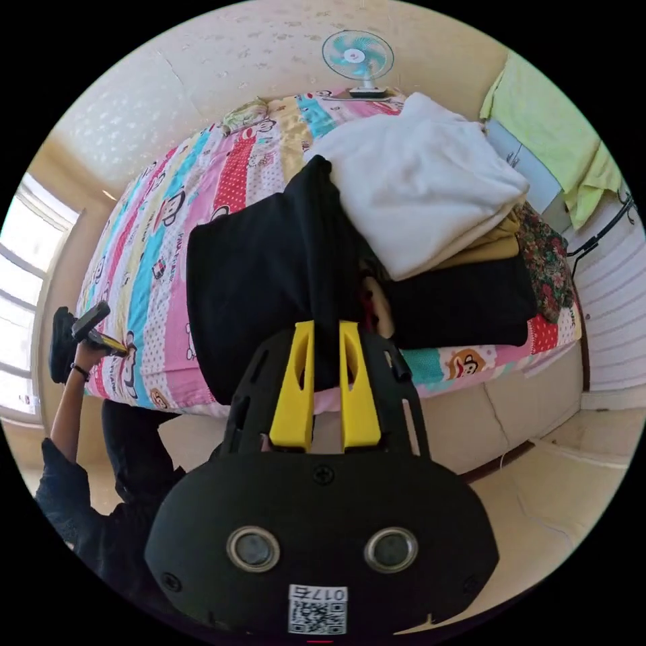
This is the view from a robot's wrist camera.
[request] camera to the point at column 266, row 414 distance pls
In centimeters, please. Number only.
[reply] 6.6
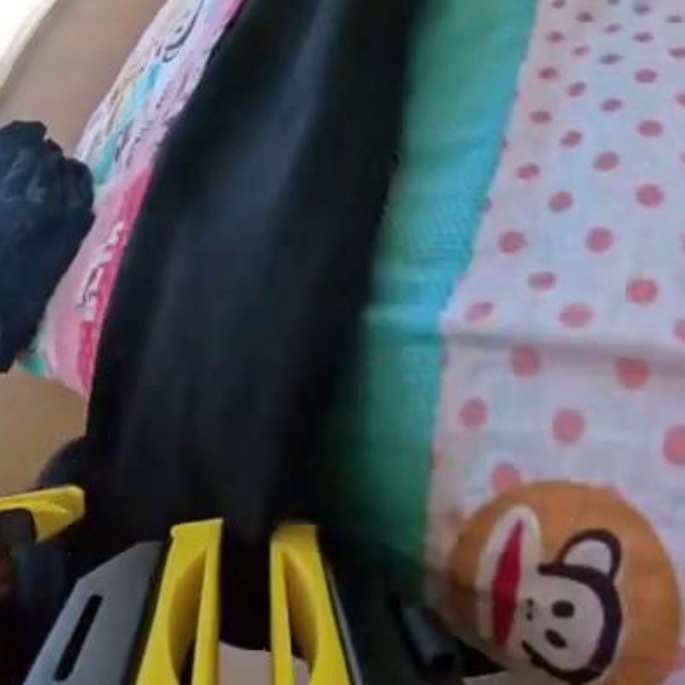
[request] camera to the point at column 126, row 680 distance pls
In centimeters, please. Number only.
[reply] 5.8
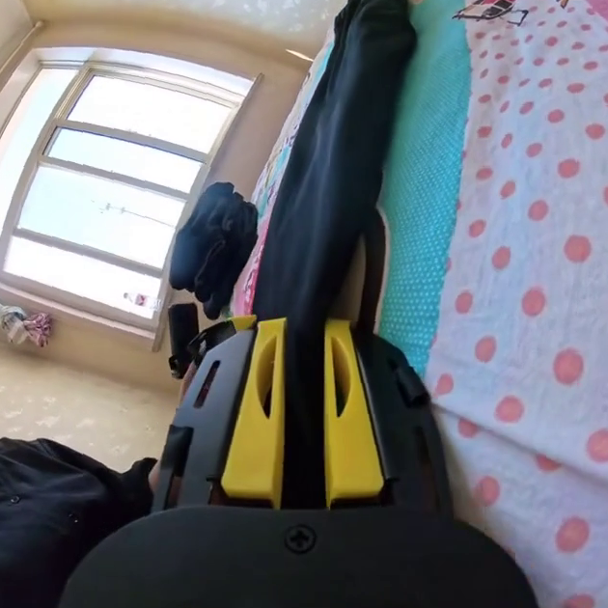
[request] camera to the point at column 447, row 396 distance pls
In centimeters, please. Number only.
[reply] 7.5
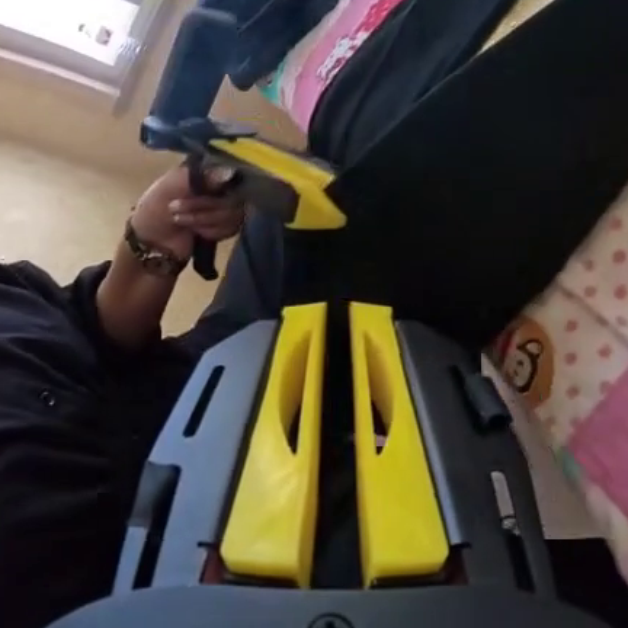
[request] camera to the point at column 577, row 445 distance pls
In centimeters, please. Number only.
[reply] 21.5
